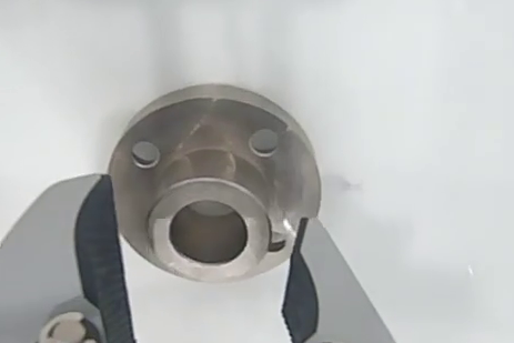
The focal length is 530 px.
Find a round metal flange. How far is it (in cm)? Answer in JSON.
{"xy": [215, 180], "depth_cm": 12.7}
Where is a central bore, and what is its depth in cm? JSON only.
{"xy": [211, 233], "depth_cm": 12.4}
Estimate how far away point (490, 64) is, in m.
0.123
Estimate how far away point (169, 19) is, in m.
0.124
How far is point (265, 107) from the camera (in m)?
0.129
